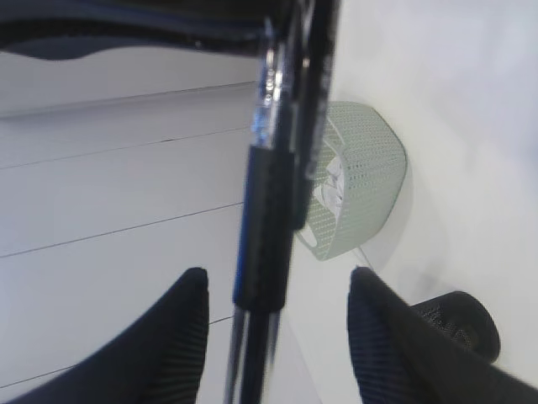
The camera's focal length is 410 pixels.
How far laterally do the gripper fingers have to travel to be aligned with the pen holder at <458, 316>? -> right by 190 millimetres
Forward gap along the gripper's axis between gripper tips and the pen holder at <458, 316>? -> 251 millimetres
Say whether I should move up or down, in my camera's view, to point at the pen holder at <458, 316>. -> down
